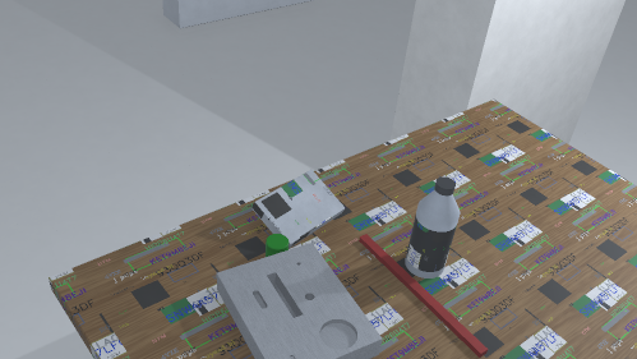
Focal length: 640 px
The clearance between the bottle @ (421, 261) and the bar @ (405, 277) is 0.013 m.
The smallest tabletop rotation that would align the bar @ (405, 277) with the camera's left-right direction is 55°.
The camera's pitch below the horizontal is 38°.
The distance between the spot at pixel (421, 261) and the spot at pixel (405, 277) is 0.038 m.
